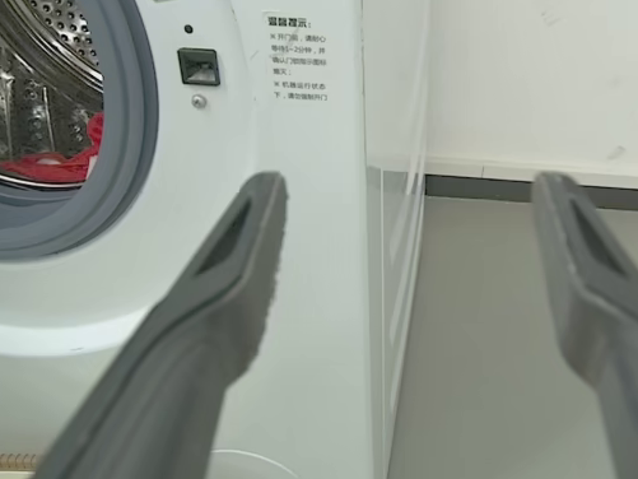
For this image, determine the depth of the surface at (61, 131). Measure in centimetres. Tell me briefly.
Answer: 68.1 centimeters from the camera.
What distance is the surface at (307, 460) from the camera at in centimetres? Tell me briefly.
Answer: Close to 56.0 centimeters.
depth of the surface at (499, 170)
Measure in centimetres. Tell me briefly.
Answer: Roughly 102.0 centimeters.
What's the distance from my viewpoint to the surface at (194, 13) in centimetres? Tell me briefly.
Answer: Estimated at 34.7 centimeters.
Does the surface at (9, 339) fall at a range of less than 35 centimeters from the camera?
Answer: No
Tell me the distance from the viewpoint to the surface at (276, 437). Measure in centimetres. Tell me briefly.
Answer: About 54.6 centimeters from the camera.
